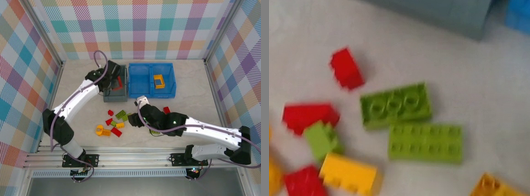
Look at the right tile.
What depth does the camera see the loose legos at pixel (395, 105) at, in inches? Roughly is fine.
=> 13 in
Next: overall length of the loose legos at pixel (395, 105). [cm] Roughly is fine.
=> 6 cm
